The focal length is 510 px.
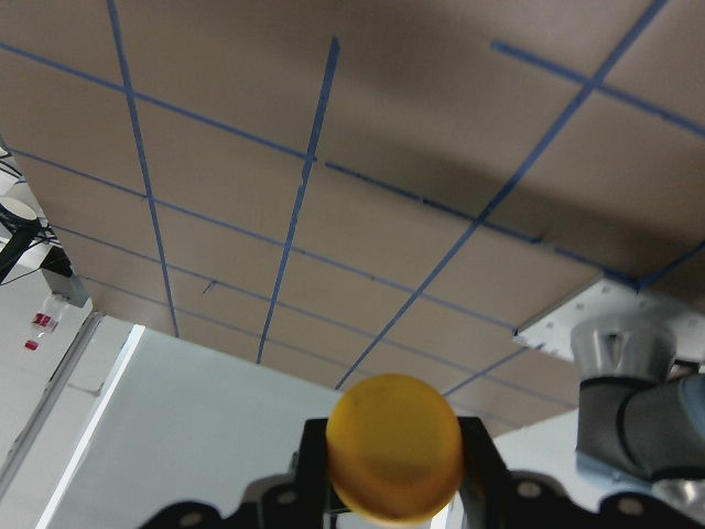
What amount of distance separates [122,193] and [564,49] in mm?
703

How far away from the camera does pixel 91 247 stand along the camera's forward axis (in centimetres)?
107.5

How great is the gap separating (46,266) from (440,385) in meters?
1.024

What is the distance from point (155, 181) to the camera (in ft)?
2.622

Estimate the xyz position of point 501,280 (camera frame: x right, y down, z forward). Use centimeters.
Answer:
(22.6, 2.4, 79.0)

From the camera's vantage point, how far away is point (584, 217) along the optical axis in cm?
62.7

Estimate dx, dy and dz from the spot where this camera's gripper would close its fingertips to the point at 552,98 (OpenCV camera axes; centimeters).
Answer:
(18.0, -21.9, 33.7)

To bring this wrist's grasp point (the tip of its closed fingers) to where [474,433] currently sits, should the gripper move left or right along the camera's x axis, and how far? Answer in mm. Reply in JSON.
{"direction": "right", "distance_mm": 22}

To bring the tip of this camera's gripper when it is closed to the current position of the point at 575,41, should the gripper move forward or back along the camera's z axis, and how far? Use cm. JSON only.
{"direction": "forward", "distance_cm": 28.2}

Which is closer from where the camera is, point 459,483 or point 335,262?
point 459,483

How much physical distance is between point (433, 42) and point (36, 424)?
1323 millimetres

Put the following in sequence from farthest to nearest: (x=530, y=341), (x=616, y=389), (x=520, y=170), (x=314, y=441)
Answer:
1. (x=530, y=341)
2. (x=616, y=389)
3. (x=520, y=170)
4. (x=314, y=441)

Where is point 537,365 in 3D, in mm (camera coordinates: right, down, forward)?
(362, 200, 1020)

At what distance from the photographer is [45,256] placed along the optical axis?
4.138 ft

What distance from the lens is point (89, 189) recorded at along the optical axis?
0.870 meters

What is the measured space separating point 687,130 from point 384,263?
0.459 m

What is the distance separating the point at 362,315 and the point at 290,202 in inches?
13.89

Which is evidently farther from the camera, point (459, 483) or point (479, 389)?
point (479, 389)

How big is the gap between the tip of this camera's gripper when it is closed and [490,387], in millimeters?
1082

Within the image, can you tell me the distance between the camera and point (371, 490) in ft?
0.445

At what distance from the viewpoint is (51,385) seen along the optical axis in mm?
1322

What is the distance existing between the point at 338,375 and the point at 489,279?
694 millimetres

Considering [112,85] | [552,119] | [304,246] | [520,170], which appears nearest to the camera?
[552,119]

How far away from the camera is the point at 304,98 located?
1.895 feet

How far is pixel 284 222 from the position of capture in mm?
806

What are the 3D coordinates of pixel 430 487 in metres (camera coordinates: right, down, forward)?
(0.020, 0.059, 0.136)

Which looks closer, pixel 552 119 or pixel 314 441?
pixel 314 441
